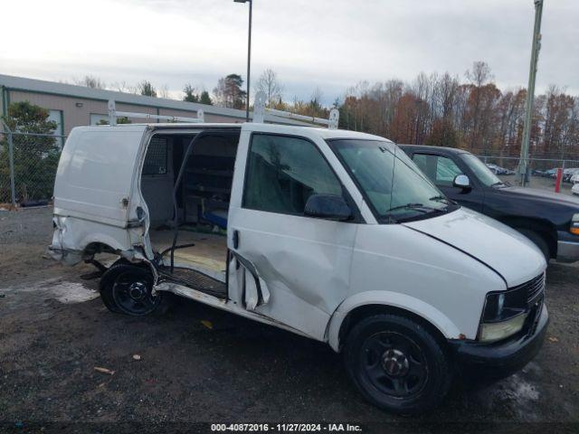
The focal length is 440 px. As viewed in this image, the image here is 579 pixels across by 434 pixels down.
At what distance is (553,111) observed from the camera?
51.6 metres

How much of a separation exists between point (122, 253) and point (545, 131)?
54696 millimetres

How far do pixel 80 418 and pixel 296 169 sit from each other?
247 centimetres

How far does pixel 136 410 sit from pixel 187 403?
0.37 metres

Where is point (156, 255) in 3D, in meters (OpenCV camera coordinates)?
(-1.41, 0.41, 4.66)

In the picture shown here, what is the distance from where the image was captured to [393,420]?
3.19 metres

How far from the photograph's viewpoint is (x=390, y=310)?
10.4 ft

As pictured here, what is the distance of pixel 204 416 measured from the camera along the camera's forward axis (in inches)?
125

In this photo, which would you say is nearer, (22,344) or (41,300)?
(22,344)

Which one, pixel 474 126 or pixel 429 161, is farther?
pixel 474 126

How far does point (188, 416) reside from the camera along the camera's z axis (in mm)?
3184

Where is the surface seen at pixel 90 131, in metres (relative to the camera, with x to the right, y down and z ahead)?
(-2.29, -0.98, 5.03)

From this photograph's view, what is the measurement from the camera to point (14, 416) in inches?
123

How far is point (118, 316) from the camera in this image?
4.99m

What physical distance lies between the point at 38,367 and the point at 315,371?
243 cm

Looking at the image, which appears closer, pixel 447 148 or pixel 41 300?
pixel 41 300

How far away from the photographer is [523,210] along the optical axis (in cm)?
632

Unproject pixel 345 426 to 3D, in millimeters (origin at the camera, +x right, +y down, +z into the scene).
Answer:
(397, 1495, 3119)

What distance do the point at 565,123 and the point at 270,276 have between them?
5585cm

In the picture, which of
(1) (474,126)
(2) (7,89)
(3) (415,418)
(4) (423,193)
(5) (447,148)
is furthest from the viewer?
(1) (474,126)

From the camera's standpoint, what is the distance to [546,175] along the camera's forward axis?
24.9m

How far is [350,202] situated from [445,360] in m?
1.28

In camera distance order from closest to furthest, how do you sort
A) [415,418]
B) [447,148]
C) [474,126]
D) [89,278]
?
[415,418] < [89,278] < [447,148] < [474,126]
